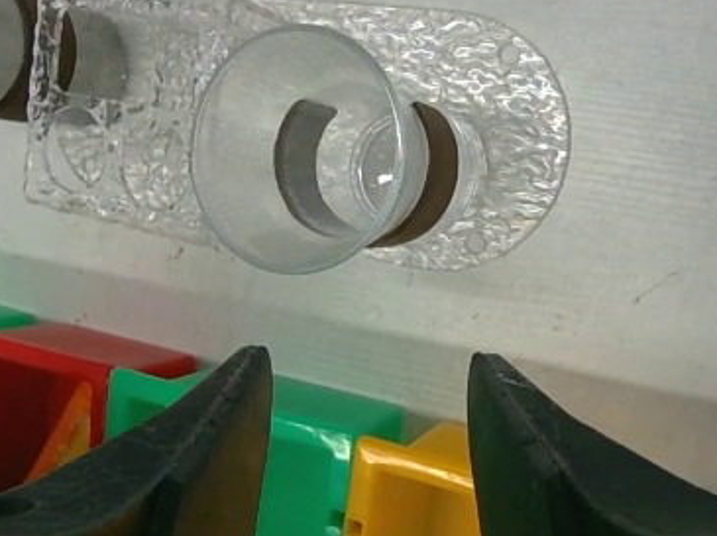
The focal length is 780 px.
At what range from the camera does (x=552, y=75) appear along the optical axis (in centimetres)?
33.0

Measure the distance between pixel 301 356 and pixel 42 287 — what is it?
0.178 meters

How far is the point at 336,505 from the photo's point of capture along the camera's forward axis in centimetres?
29.6

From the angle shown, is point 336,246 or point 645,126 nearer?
point 336,246

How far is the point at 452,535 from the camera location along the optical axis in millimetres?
356

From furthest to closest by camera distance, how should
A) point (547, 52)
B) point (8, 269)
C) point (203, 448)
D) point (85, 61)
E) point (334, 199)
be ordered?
point (8, 269)
point (85, 61)
point (334, 199)
point (547, 52)
point (203, 448)

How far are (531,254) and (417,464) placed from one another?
0.368 ft

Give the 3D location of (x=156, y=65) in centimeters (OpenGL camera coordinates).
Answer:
(-10.8, 10.8, -41.6)

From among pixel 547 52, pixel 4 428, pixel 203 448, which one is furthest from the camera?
pixel 4 428

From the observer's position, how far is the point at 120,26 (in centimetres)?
42.6

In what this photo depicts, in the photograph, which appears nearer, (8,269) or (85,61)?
(85,61)

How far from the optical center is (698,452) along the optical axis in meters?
0.312

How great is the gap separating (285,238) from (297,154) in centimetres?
4.7

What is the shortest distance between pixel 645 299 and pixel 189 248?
23.2 centimetres

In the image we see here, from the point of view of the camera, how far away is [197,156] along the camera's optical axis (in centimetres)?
27.4

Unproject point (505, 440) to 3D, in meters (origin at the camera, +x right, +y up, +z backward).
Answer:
(0.020, -0.023, -0.104)

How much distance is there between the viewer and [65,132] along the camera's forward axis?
0.340 meters

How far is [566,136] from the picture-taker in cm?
32.9

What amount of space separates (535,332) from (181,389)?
154 mm

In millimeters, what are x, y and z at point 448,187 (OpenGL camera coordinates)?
(36, 32, -302)

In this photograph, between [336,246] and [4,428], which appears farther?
[4,428]

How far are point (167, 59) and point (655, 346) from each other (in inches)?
11.12

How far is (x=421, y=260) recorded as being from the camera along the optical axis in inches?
14.16
